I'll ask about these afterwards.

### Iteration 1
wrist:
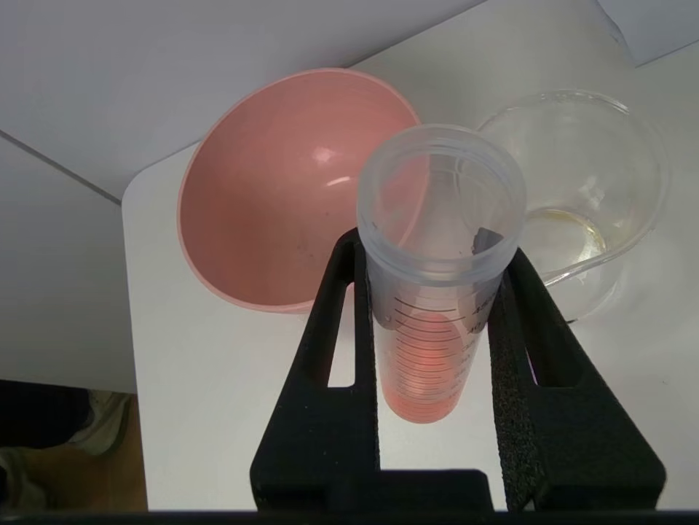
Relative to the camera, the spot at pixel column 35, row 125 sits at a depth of 346 mm.
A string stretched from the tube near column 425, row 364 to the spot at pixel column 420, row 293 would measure 33 mm.
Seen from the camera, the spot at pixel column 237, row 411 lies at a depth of 313 mm.

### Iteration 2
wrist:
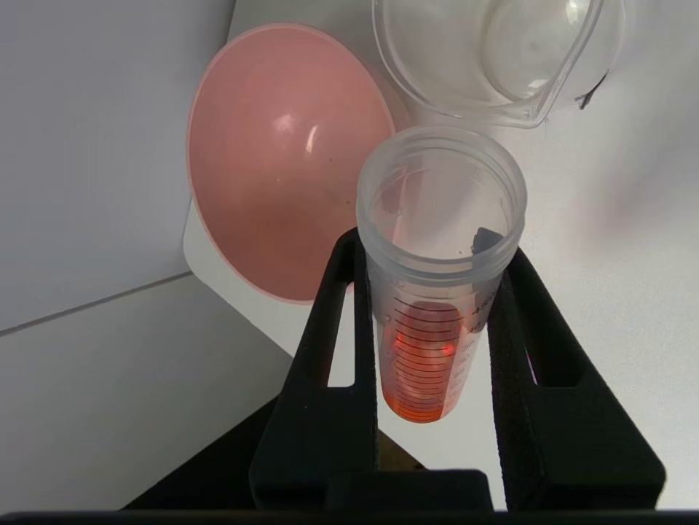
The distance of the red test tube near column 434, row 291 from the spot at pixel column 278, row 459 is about 47 mm.
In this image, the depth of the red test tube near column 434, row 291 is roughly 99 mm.
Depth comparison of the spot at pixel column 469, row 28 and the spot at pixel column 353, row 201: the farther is the spot at pixel column 353, row 201.

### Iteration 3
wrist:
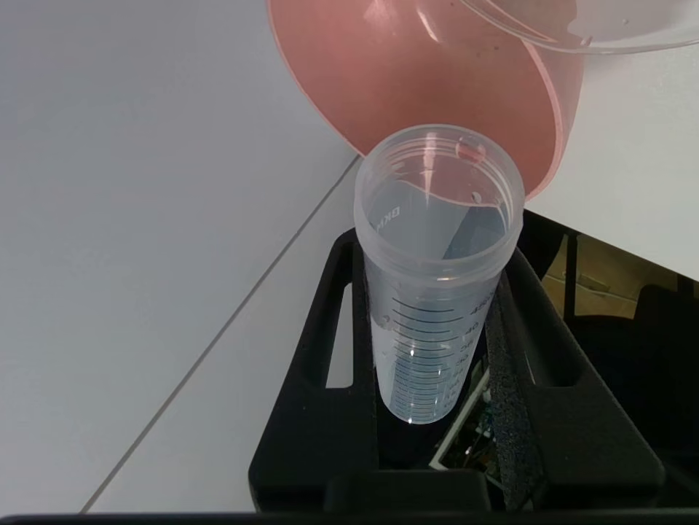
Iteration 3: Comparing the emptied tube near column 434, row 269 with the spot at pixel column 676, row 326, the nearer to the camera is the emptied tube near column 434, row 269.
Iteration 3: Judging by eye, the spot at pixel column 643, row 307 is 1152 mm from the camera.
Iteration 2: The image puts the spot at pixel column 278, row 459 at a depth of 69 mm.
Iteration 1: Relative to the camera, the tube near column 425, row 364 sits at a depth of 124 mm.
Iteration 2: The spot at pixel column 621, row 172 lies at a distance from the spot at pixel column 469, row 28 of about 114 mm.
